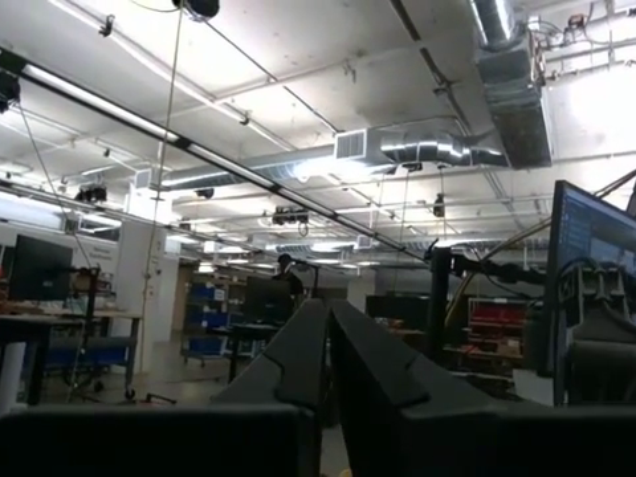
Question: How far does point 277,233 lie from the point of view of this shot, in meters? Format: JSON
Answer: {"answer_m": 5.508}

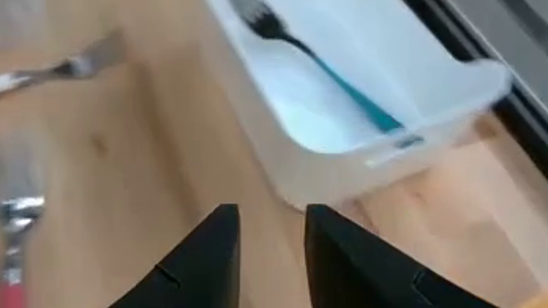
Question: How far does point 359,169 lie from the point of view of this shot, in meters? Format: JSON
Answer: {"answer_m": 0.290}

